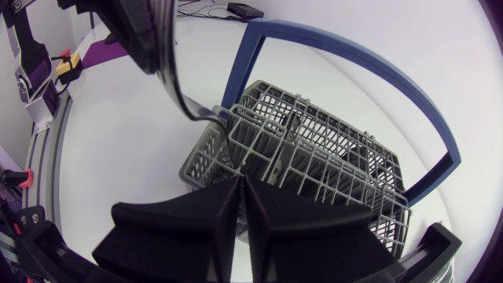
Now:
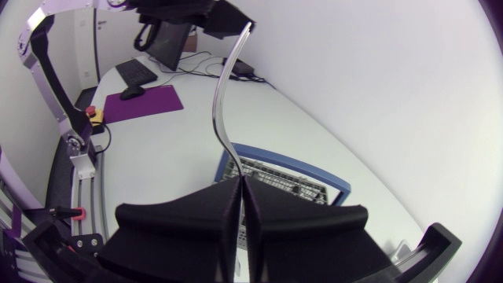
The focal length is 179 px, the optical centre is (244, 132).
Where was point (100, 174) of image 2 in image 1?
[59, 124]
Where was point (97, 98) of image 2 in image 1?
[82, 46]
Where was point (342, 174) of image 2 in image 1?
[375, 132]
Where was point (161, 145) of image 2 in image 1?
[141, 82]
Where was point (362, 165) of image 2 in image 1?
[393, 125]
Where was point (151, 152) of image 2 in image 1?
[126, 91]
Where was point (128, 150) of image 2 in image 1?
[99, 92]
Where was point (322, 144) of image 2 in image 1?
[348, 93]
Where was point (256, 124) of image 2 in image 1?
[268, 62]
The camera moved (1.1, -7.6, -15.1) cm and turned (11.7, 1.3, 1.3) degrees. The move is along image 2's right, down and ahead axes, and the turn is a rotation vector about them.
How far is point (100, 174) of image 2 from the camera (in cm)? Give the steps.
Match in image 1: (59, 124)
Lens distortion: too large to triangulate
Depth ≈ 33.9 cm
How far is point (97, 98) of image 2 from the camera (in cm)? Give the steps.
Match in image 1: (82, 46)
Lens distortion: too large to triangulate
Depth ≈ 63.4 cm
